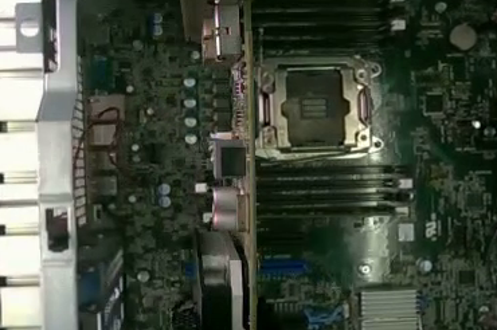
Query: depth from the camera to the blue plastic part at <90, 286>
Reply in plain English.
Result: Measured from the camera, the blue plastic part at <90, 286> is 11.2 inches away.
